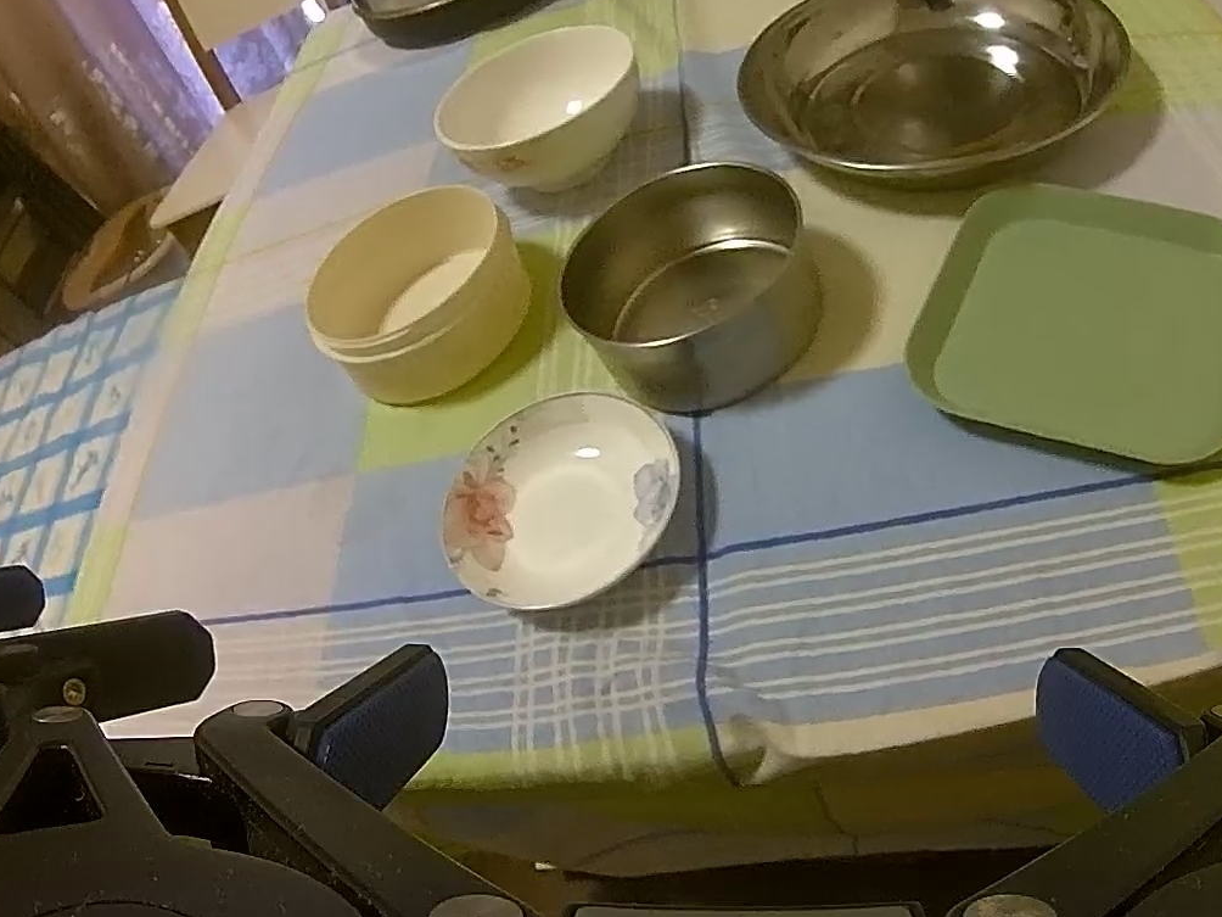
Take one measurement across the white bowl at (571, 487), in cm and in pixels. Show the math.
Actual size ~ 10.1 cm
Opposite edges: (471, 591), (649, 414)
Size in pixels = sqrt((649 - 471)**2 + (591 - 414)**2) = 251 px
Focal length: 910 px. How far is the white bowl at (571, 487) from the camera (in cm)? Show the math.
Distance from the camera = focal length * actual size / size in pixels = 910 * 10.1 / 251 = 36.6 cm
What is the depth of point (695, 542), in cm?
35.1
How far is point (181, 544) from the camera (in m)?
0.42
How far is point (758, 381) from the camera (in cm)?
38.0
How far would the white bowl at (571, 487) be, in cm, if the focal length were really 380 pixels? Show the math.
Distance from the camera = focal length * actual size / size in pixels = 380 * 10.1 / 251 = 15.3 cm
